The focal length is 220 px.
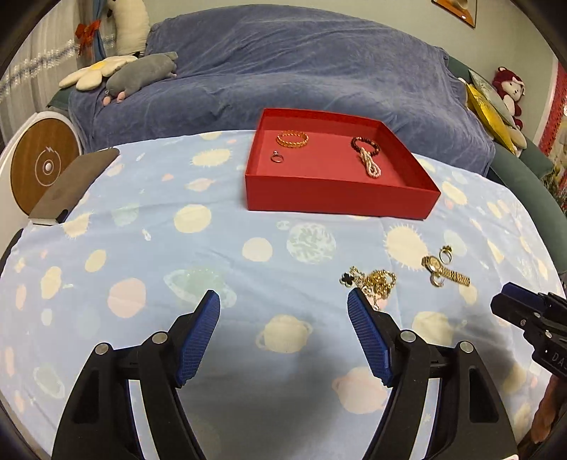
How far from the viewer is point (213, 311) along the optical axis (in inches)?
4.11

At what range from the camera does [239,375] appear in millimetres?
139

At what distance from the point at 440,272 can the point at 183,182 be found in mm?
351

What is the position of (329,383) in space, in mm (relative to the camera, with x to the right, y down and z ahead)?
(34, 110, 138)

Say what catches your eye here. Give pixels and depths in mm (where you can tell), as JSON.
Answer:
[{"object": "dark bead bracelet", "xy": [365, 145]}, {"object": "blue-covered sofa", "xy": [284, 71], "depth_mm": 844}, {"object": "red tray", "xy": [340, 198], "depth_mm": 234}, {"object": "pearl string", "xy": [370, 165]}, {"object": "gold bangle", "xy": [292, 139]}, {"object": "small ring", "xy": [276, 157]}]

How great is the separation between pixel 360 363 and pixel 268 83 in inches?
35.33

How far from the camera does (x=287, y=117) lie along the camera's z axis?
37.6 centimetres

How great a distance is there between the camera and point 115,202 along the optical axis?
0.802 ft

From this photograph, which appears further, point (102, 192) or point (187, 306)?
point (102, 192)

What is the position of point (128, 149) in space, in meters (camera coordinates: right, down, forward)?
(-0.327, -0.185, 0.347)

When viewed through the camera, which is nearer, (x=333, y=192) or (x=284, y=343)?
(x=284, y=343)

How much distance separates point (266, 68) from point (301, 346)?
1160mm

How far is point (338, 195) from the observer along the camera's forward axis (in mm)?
231

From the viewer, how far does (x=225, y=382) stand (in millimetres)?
134

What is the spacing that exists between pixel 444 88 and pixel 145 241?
1.625 metres

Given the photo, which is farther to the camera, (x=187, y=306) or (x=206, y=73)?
(x=206, y=73)

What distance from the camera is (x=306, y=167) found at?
31.7cm

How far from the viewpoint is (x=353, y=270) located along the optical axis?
8.13 inches
